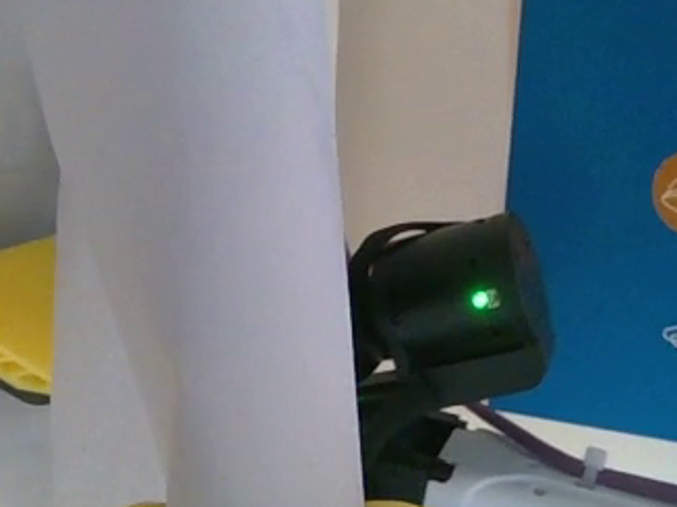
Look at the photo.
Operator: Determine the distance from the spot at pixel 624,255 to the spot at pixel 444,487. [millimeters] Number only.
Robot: 360
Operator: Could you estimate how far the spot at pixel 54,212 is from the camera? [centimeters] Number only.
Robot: 33.0
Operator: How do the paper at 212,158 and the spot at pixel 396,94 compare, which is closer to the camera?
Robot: paper at 212,158
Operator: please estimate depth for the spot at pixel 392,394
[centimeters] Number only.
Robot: 34.3
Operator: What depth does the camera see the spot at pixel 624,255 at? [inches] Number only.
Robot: 25.5
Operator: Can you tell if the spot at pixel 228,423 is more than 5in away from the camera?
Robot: no
